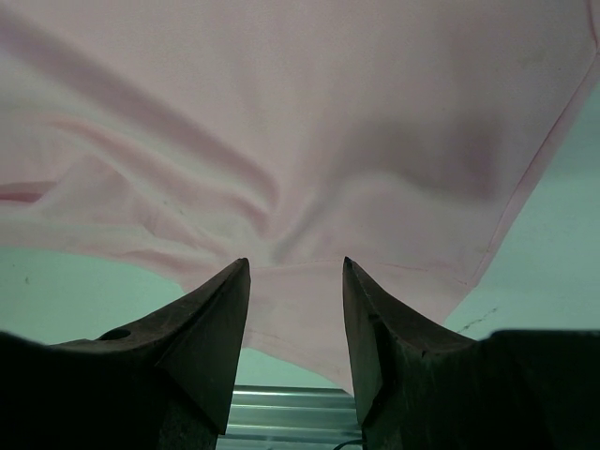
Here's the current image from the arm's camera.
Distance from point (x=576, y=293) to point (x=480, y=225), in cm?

8.0 centimetres

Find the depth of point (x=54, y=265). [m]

0.259 metres

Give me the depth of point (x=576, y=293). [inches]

8.8 inches

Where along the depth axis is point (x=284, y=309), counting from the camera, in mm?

255 millimetres

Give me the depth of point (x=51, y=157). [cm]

21.6 centimetres

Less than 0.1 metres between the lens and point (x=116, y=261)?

No

